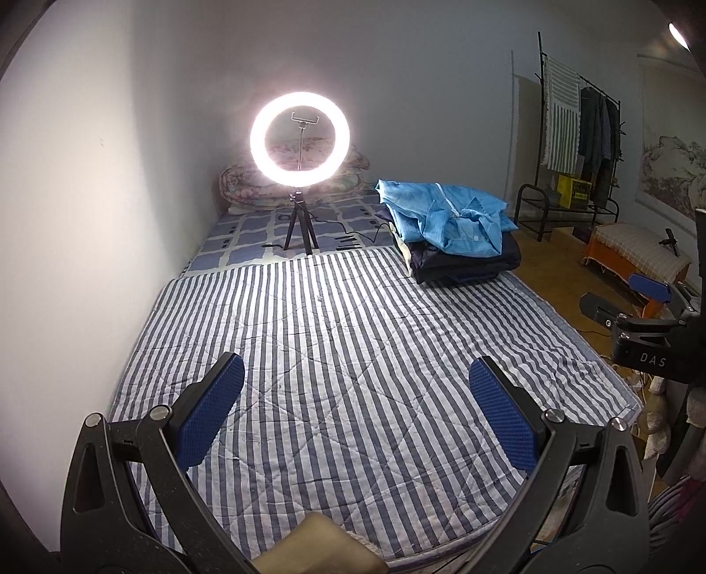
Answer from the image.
Give a pixel on a striped quilt, and its distance along the optical axis in cm. It may not be in the frame, in which case answer "n/a".
Answer: <335, 353>, 47.4 cm
Depth of the spot at pixel <287, 404> from the viewer?
Answer: I'd say 37.9 cm.
